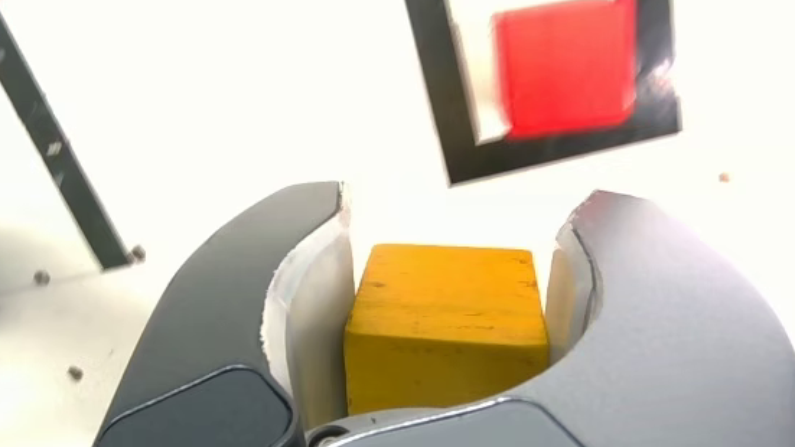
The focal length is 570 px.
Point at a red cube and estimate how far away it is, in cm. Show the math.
Position in the image: (563, 54)
Edge pixels: (562, 4), (578, 131)
Apparent size = √((578 - 562)² + (131 - 4)²) = 128 px
Actual size ≈ 4.3 cm
Distance = focal length × actual size / apparent size = 570 × 4.3 / 128 = 19.1 cm
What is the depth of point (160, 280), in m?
0.303
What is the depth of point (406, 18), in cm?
22.5
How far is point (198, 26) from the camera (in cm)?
24.0
